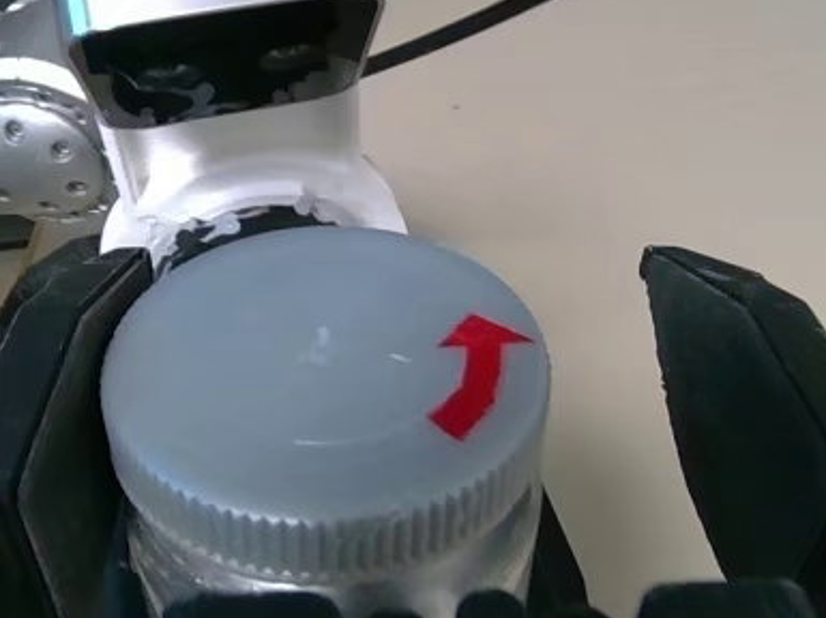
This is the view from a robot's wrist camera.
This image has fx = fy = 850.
- Jaw opening for the ribbed silver cap @ <327, 391>?
- roughly 46 mm
